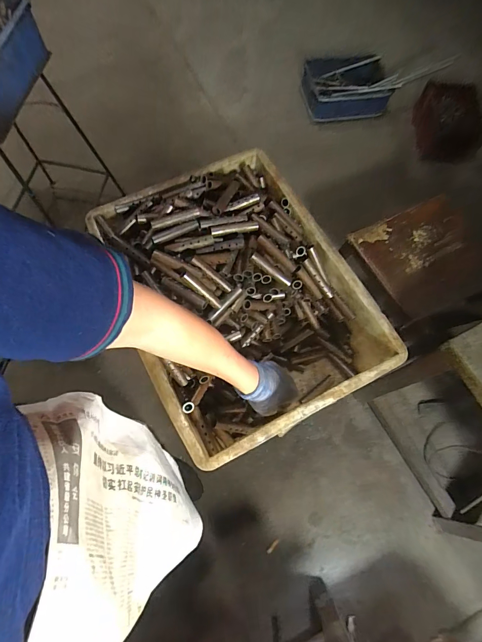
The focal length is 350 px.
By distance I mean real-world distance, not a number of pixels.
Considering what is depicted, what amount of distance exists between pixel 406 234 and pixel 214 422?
90.2 cm

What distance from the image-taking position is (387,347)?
53.0 centimetres

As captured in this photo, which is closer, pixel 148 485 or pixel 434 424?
pixel 148 485

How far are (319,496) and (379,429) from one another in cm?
32.1

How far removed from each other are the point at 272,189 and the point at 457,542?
127.4 centimetres

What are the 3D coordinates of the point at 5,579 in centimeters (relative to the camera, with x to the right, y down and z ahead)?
(-12.7, 14.0, 18.8)

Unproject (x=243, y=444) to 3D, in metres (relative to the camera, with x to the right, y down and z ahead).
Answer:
(0.004, 0.163, 0.460)

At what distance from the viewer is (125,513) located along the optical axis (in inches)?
14.77

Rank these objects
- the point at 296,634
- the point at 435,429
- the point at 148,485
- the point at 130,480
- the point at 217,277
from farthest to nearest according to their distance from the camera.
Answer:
the point at 435,429
the point at 296,634
the point at 217,277
the point at 148,485
the point at 130,480

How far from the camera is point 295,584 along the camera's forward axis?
1.083 m

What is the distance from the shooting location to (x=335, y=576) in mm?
1102

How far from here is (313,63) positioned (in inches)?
77.49

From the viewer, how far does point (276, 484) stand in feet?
3.868

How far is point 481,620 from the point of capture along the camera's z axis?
1.081m

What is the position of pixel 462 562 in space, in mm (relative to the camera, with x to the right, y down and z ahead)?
(714, 779, 1125)

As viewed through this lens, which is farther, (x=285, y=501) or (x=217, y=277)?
(x=285, y=501)

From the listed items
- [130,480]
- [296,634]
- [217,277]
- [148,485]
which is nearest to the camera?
[130,480]

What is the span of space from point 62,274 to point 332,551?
1.259 m

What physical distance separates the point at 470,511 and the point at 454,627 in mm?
367

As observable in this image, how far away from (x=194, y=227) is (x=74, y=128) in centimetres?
105.8

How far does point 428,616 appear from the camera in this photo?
105.8cm

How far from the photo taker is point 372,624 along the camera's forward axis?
41.08 inches

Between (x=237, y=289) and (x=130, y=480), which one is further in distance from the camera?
(x=237, y=289)
